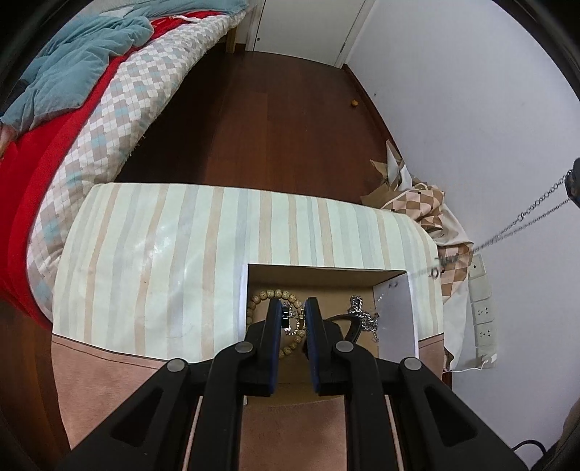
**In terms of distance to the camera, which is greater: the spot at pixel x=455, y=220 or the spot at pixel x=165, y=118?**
the spot at pixel x=165, y=118

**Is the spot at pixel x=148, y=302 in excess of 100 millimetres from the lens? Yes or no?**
yes

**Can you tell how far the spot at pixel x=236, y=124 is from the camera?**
962 millimetres

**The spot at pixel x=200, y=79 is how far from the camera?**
1075 millimetres

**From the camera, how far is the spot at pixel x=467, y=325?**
630 millimetres

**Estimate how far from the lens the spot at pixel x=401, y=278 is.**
232 millimetres

